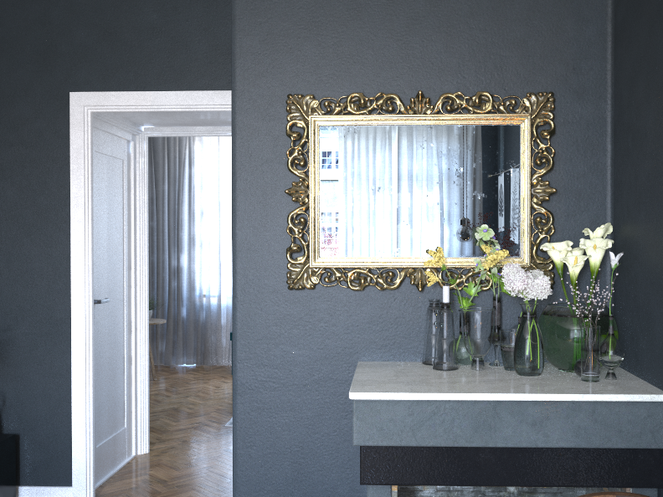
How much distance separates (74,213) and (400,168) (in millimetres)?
2111

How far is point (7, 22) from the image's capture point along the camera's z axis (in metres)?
4.23

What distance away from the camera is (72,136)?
13.7 ft

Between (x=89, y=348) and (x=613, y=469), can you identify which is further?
(x=89, y=348)

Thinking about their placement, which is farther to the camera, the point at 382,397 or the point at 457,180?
the point at 457,180

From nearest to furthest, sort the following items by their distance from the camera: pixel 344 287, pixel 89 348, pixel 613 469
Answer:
pixel 613 469, pixel 344 287, pixel 89 348

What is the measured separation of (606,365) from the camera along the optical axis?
2.50 m

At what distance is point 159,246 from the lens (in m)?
8.82

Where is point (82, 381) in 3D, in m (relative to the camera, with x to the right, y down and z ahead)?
(-1.38, 0.74, 4.17)

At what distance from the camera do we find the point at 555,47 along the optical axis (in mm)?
2872

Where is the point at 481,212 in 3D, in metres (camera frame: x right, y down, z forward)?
(0.59, -0.14, 2.88)

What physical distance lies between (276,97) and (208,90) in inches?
50.9

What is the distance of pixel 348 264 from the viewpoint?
9.55 feet

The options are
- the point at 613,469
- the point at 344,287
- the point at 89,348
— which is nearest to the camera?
the point at 613,469

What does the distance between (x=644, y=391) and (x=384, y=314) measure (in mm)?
1017

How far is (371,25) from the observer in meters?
2.93

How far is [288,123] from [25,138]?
202 centimetres

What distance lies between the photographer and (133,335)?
5057 millimetres

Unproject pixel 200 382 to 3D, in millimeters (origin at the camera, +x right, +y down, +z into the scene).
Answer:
(-1347, 1385, 7711)

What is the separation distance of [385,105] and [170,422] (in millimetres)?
3991

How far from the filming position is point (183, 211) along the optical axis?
8.84m

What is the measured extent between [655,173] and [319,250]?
4.13ft

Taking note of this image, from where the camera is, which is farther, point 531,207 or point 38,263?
point 38,263
